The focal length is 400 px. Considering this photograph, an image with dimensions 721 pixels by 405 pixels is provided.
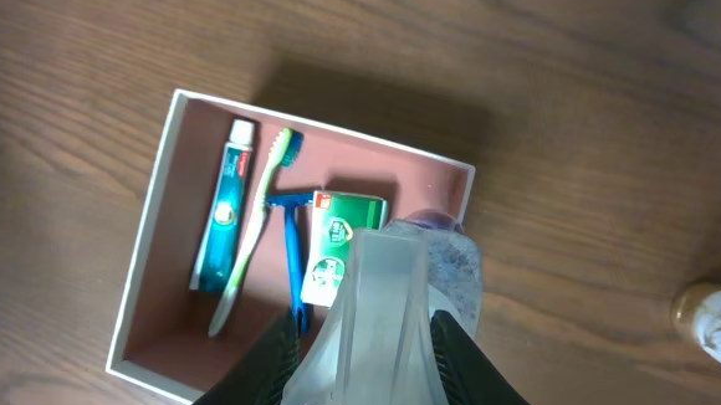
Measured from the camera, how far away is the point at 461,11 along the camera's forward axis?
0.31 metres

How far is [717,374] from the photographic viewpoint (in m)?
0.29

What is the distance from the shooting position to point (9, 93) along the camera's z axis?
0.38 metres

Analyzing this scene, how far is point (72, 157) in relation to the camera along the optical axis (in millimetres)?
369

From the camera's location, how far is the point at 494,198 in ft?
1.02

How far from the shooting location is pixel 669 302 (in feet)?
0.96

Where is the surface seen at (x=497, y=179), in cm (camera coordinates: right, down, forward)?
(10.6, -1.8, 31.1)

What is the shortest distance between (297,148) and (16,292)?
30.7 centimetres

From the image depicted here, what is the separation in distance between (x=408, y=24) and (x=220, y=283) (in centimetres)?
26.2

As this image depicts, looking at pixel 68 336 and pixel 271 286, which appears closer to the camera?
pixel 271 286

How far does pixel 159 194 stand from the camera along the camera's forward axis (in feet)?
0.86

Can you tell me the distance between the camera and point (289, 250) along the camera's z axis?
32.6 centimetres

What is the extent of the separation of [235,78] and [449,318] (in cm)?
31.2

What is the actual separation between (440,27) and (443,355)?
29.4cm

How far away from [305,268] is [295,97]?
0.14 m

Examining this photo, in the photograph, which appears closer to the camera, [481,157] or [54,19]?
[481,157]

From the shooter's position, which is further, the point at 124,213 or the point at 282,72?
the point at 124,213

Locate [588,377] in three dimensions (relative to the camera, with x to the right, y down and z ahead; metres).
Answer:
(0.173, 0.132, 0.304)

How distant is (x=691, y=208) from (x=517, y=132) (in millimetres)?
135

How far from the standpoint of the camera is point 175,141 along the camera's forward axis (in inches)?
10.39

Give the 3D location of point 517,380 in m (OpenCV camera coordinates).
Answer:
(0.122, 0.138, 0.312)
